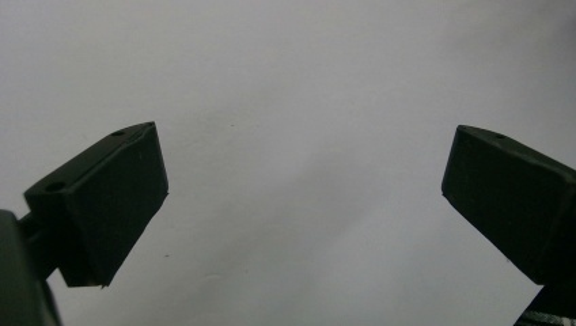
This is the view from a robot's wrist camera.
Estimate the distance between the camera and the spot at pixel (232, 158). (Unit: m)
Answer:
0.177 meters
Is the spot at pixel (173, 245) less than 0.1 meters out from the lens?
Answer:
No
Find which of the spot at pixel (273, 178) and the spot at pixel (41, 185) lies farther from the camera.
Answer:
The spot at pixel (273, 178)
